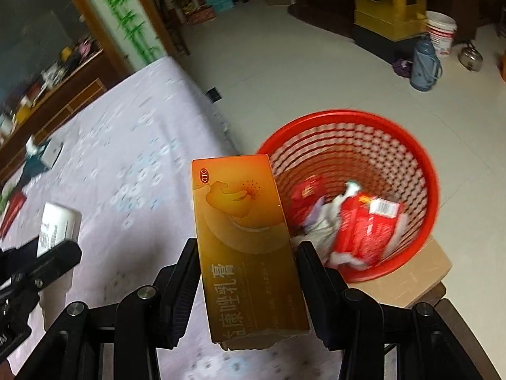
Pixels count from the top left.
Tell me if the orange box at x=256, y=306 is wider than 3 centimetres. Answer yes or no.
Yes.
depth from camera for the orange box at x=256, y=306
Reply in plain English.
Around 9.6 centimetres.
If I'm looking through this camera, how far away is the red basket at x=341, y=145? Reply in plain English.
The camera is 31.8 centimetres from the red basket at x=341, y=145.
